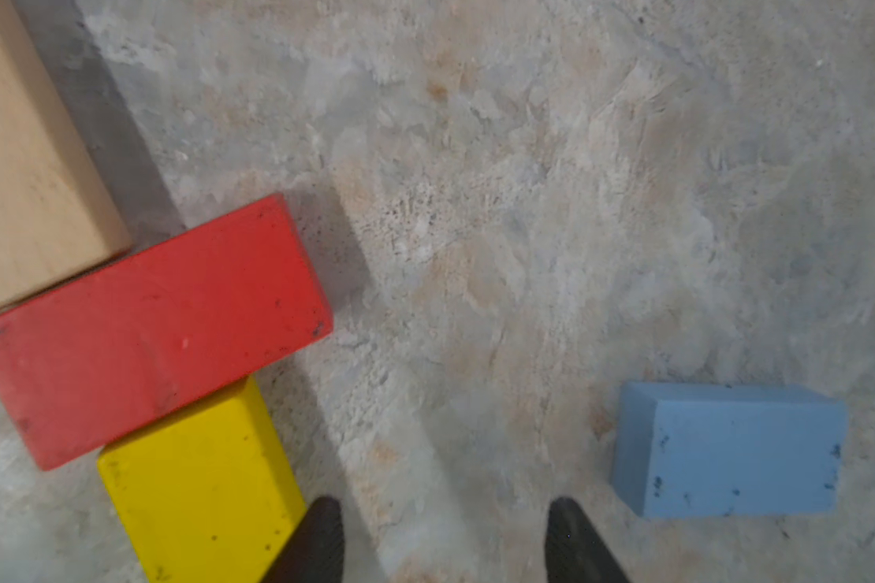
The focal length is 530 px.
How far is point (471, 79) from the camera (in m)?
0.130
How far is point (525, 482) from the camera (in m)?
0.143
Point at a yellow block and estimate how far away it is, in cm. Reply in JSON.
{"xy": [196, 477], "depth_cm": 10.9}
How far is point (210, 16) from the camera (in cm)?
11.5
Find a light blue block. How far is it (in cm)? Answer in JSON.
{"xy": [716, 451], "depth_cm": 13.8}
